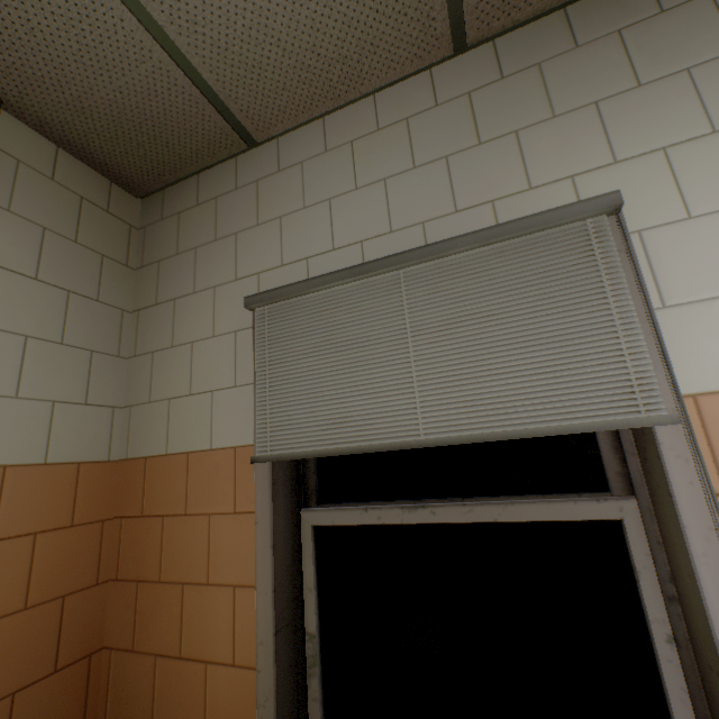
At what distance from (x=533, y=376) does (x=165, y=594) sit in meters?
1.61

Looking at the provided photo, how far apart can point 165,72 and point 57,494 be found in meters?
1.73

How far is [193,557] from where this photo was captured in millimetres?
1425

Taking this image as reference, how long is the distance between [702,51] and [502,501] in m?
1.55

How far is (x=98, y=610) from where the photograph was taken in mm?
1503

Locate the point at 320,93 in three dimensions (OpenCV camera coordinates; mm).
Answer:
(-167, -1145, 1550)

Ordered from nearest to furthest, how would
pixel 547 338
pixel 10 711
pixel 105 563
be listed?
pixel 547 338, pixel 10 711, pixel 105 563

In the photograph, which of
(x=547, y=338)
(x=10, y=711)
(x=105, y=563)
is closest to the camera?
(x=547, y=338)

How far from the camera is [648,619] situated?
965mm

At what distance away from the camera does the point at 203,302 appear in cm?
171

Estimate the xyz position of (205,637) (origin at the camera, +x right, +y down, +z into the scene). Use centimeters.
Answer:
(-57, 103, 133)

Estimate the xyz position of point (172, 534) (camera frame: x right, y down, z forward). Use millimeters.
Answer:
(-774, 723, 1488)

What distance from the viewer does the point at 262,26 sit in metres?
1.29

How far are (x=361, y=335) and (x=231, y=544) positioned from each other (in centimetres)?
94

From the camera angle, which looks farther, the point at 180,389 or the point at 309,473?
the point at 180,389

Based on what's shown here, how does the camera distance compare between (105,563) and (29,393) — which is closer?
(29,393)

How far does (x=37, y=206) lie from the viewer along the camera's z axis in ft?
5.11

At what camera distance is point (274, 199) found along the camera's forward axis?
1.68 meters

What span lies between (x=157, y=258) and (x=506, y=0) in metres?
1.86

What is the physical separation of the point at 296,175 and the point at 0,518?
176cm

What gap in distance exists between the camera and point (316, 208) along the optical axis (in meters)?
1.57

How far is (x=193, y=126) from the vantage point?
1.64 metres

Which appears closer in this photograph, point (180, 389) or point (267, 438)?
point (267, 438)
